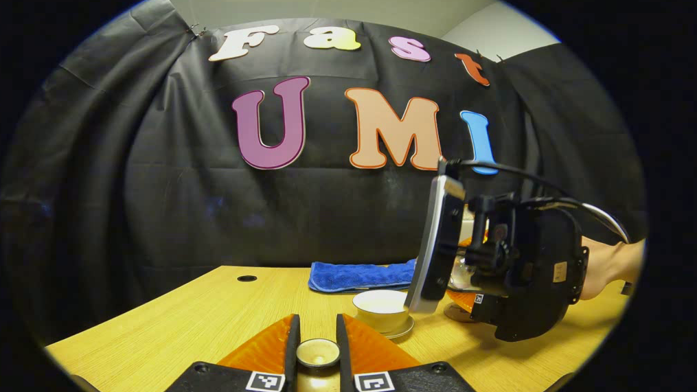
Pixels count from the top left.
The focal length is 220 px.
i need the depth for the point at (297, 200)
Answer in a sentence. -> It's roughly 62.3 cm from the lens.
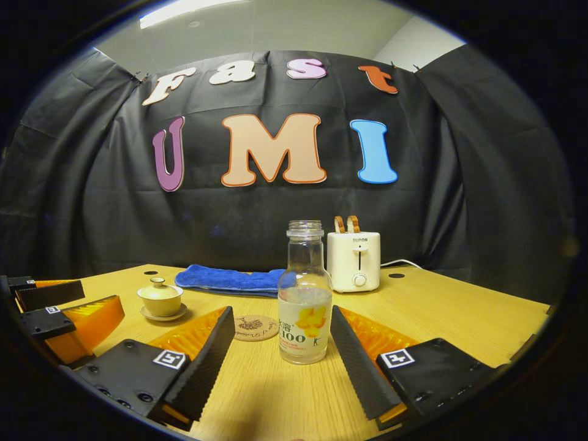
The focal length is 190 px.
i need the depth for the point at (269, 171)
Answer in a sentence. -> It's roughly 60.8 cm from the lens.
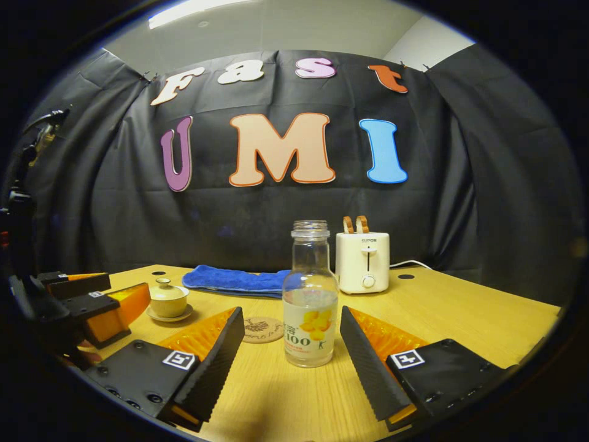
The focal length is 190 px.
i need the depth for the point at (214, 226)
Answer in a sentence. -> It's roughly 63.1 cm from the lens.
